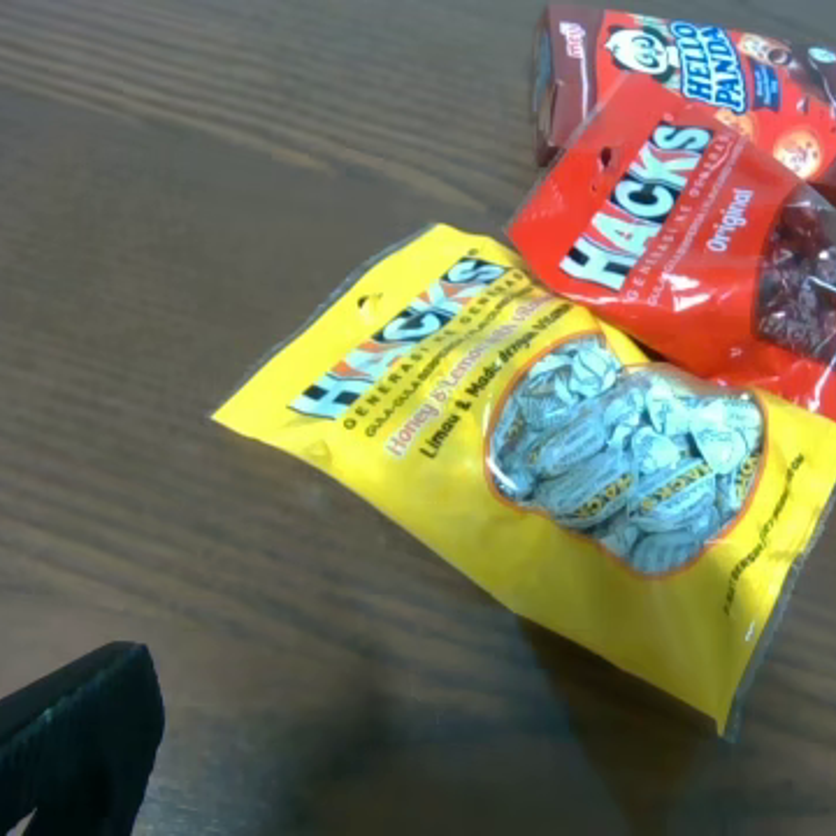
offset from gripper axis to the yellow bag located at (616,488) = Right by 3.0 centimetres, down by 2.6 centimetres.
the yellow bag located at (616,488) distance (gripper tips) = 9.9 centimetres.
